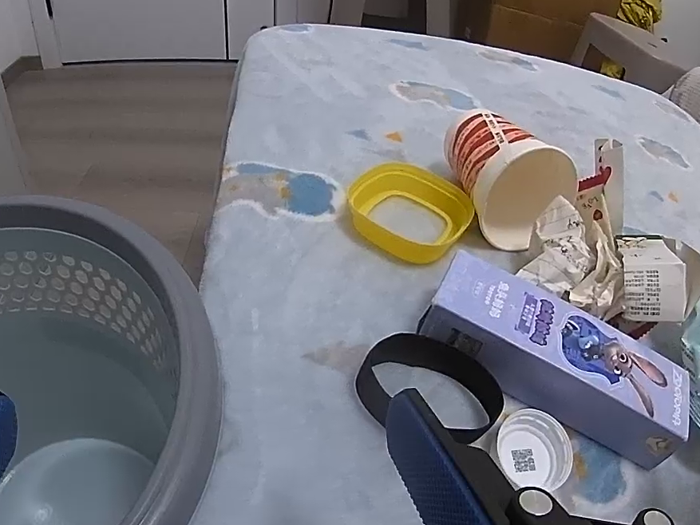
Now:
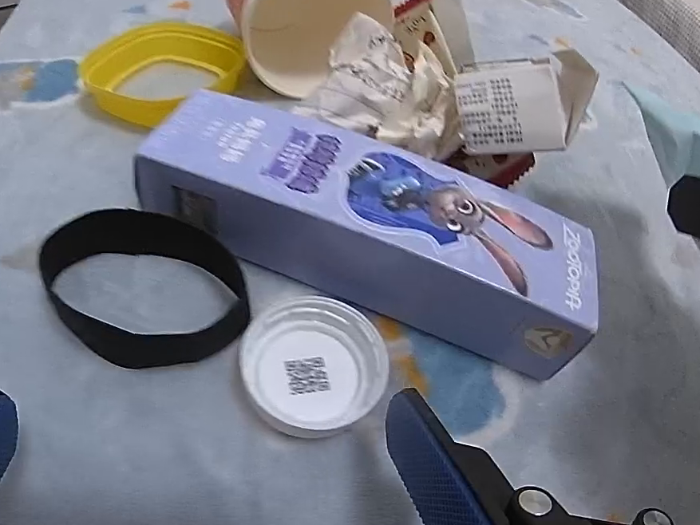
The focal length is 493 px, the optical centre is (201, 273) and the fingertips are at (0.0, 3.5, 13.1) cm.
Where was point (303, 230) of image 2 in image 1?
[535, 368]
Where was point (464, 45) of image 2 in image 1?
[618, 218]
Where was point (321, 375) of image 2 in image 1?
[531, 460]
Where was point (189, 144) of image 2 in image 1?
[466, 299]
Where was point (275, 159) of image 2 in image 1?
[521, 318]
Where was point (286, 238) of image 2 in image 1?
[523, 371]
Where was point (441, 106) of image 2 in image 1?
[611, 281]
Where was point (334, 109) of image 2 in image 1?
[547, 277]
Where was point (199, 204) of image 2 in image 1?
[470, 343]
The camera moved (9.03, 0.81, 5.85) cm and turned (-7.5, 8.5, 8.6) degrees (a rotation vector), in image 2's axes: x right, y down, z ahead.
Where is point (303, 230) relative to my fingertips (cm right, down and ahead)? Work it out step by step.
Match in image 1: (535, 368)
Lens distortion: too large to triangulate
Estimated depth: about 13.6 cm
Right of the camera = (x - centre x) * depth / focal length = (303 - 201) * 13.6 / 493 = 2.8 cm
Down from the camera = (y - centre y) * depth / focal length = (230 - 273) * 13.6 / 493 = -1.2 cm
From the fingertips = (right, down, depth) - fingertips = (2.8, -1.2, 13.6) - (0.0, 3.5, 13.1) = (2.8, -4.7, 0.5) cm
Between the fingers? no
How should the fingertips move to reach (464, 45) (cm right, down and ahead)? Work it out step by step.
Match in image 1: (618, 218)
Lens distortion: too large to triangulate
Estimated depth: about 19.0 cm
Right of the camera: about 12.5 cm
Down from the camera: about -10.8 cm
From the fingertips = (right, down, depth) - fingertips = (12.5, -10.8, 19.0) - (0.0, 3.5, 13.1) = (12.5, -14.3, 5.9) cm
Between the fingers? no
